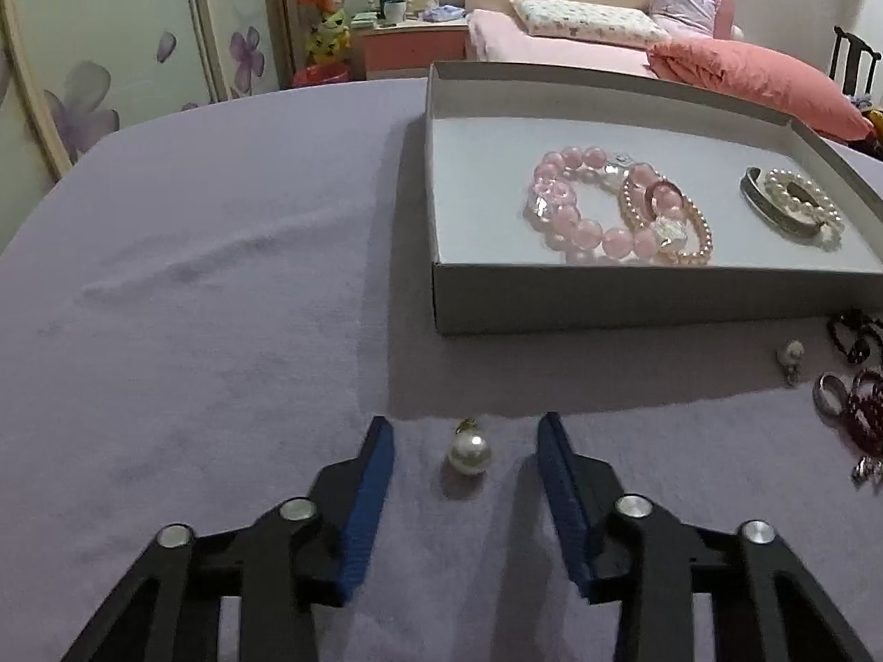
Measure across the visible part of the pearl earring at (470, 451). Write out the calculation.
Actual span ≈ 1.4 cm
Edges: (462, 474), (478, 429)
Span in pixels = √((478 - 462)² + (474 - 429)²) = 48 px
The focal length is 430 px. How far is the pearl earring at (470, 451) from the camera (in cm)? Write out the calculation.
Depth = focal length × actual span / span in pixels = 430 × 1.4 / 48 = 12.5 cm
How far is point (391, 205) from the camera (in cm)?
20.0
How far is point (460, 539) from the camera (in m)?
0.108
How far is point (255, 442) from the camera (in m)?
0.122
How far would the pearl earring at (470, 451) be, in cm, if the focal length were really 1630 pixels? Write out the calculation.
Depth = focal length × actual span / span in pixels = 1630 × 1.4 / 48 = 47.5 cm
